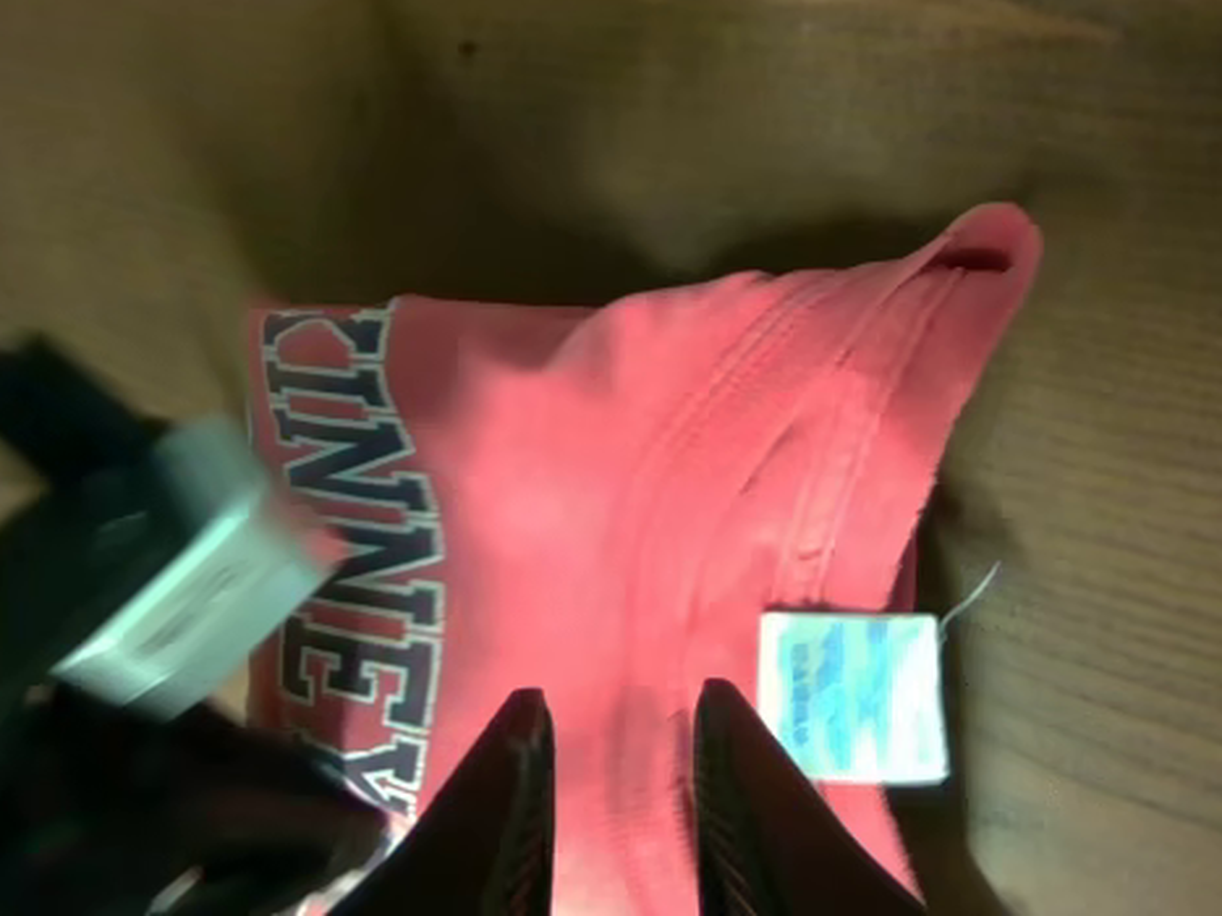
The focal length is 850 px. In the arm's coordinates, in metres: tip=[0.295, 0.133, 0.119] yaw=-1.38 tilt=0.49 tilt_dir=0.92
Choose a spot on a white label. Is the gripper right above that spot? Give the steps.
White label: at (849, 666)
Spot straight below the gripper: (755, 591)
Gap right in the image ~ 0.018 m
Gap up in the image ~ -0.013 m
Image right, in the arm's axes = (cos(yaw), sin(yaw)) = (cos(-1.38), sin(-1.38)) = (0.190, -0.982)
Image up, in the arm's axes = (-sin(yaw), cos(yaw)) = (0.982, 0.190)
Move = gap right * image right + gap up * image up = 0.018 * (0.190, -0.982) + (-0.013) * (0.982, 0.190) = (-0.009, -0.020) m
Target = tip + move = (0.295, 0.133) + (-0.009, -0.020) = (0.286, 0.113) m
Length of the move = sqrt((-0.009)**2 + (-0.020)**2) = 0.022 m
Lined up (within 0.02 m)? 0.022 >= 0.02, so no
